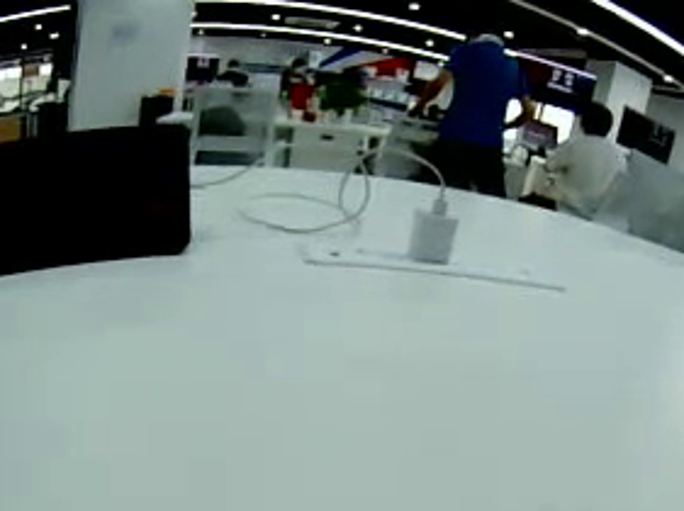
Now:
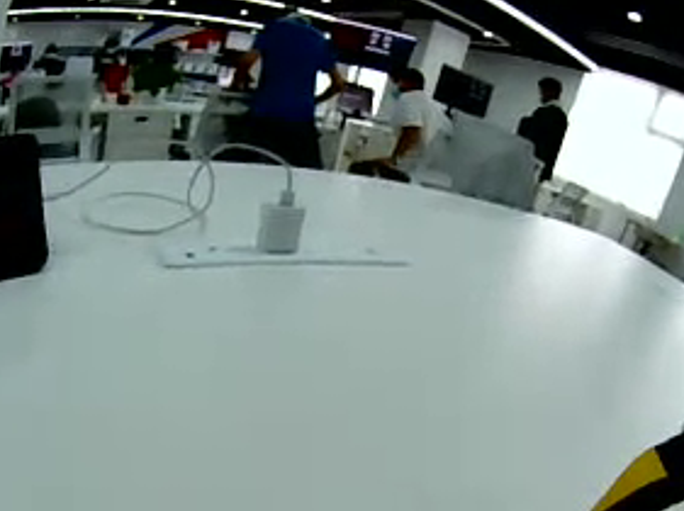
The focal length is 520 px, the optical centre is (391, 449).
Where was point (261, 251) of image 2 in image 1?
[409, 259]
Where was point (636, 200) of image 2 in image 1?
out of view
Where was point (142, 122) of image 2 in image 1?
[328, 141]
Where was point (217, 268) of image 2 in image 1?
[361, 269]
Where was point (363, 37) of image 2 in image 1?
[546, 73]
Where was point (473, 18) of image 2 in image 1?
[650, 59]
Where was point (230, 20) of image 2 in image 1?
[416, 50]
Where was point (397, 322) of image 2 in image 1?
[536, 341]
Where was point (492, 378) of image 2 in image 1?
[627, 409]
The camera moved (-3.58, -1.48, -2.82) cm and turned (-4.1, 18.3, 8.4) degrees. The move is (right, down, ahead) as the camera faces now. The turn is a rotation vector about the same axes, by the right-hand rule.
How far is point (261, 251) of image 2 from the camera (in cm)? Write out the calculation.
Match in image 1: (409, 259)
Lens distortion: too large to triangulate
Depth ≈ 51.0 cm
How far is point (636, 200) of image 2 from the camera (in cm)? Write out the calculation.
Match in image 1: out of view, so can't triangulate
Depth ≈ 485.0 cm
